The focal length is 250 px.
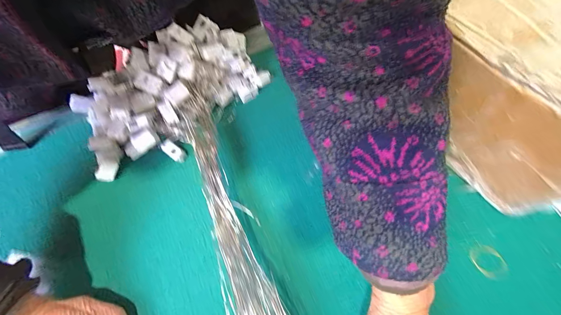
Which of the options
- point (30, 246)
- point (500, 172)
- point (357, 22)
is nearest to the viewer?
point (357, 22)

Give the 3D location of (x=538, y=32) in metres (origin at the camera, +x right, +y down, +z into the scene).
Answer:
(0.205, -0.100, 0.202)

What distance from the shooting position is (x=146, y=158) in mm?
331

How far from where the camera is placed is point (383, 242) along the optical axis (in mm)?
184

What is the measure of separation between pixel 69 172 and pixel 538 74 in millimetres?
504

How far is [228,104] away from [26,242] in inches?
11.39

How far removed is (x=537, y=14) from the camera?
21.0 centimetres

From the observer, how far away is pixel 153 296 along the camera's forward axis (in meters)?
0.269

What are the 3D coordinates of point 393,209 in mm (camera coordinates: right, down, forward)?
(79, 37, 177)

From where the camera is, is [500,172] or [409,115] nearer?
[409,115]

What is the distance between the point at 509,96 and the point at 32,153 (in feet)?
1.798

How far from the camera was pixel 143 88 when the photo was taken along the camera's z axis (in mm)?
301

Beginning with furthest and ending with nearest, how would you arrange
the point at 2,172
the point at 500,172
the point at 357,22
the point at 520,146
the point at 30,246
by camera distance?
the point at 2,172
the point at 30,246
the point at 500,172
the point at 520,146
the point at 357,22

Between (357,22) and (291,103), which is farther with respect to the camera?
(291,103)

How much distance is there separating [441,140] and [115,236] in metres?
0.349

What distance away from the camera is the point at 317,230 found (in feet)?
0.941

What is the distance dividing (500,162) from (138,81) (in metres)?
0.401

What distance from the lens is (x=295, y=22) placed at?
0.161 meters

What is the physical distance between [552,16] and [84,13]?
0.363 metres

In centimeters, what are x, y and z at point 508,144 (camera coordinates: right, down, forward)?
(20.9, -1.2, 23.3)

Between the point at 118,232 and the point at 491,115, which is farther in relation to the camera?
the point at 118,232

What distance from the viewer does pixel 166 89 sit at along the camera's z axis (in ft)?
0.998

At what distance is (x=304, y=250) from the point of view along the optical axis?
28.1 centimetres
